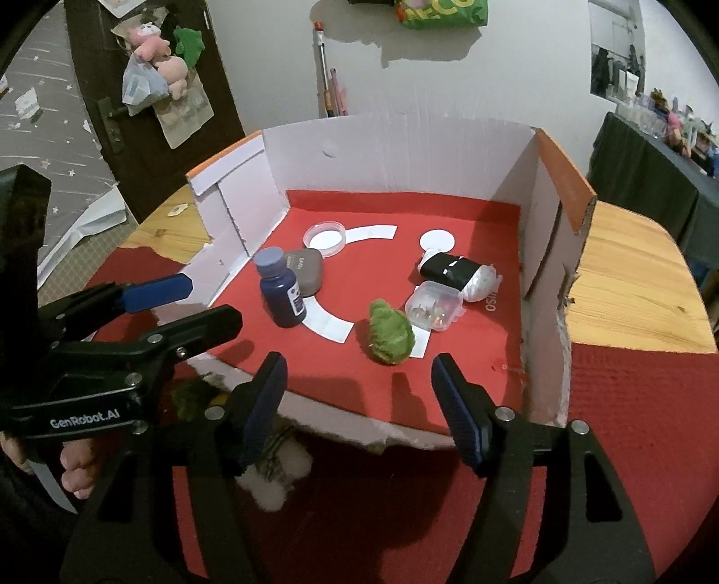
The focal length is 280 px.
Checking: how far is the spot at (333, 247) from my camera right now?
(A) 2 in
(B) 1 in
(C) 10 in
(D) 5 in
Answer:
(C)
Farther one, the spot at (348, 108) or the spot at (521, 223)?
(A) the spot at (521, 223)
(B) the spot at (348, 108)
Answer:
(B)
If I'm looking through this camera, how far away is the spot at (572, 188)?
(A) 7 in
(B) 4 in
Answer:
(B)
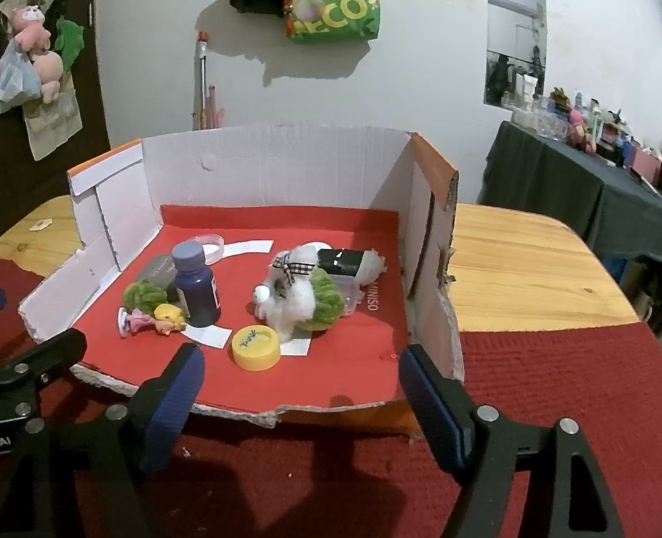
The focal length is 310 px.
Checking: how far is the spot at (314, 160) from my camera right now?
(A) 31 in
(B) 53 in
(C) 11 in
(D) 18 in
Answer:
(C)
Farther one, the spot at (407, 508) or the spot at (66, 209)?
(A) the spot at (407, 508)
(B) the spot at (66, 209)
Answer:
(B)
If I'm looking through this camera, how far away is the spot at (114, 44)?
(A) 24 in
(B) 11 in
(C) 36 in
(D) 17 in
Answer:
(C)
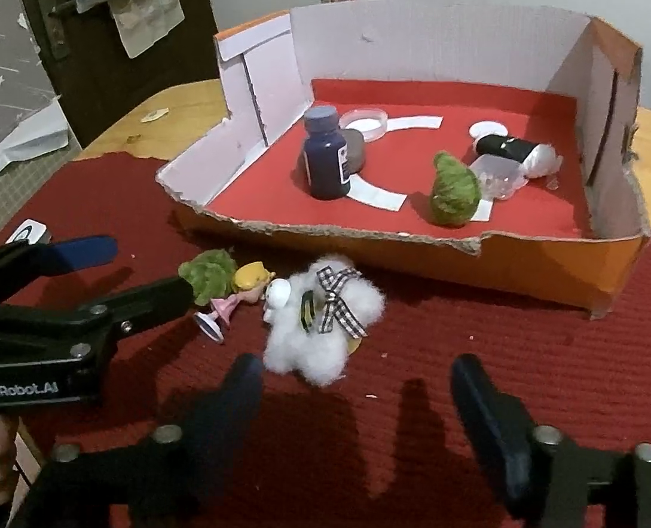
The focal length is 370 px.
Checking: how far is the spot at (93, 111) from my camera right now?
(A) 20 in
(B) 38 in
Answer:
(B)
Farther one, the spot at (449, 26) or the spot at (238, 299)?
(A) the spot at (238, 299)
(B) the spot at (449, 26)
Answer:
(B)
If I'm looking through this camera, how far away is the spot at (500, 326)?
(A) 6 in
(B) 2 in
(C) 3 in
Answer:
(A)
